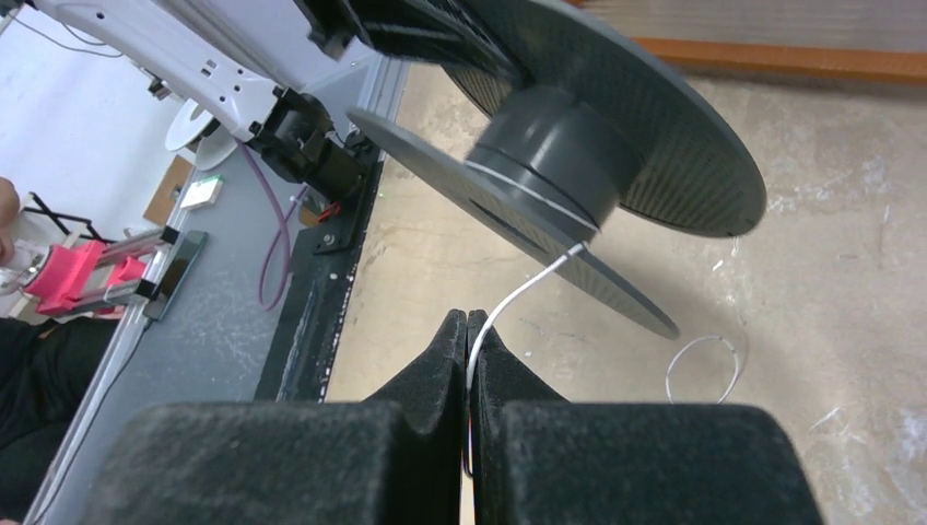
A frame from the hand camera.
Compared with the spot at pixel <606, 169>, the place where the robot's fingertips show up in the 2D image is lower.
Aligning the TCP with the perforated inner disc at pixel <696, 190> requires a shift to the right.
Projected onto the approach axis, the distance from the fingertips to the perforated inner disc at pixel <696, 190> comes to 0.084m.
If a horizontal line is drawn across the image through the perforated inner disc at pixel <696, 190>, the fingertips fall below it.
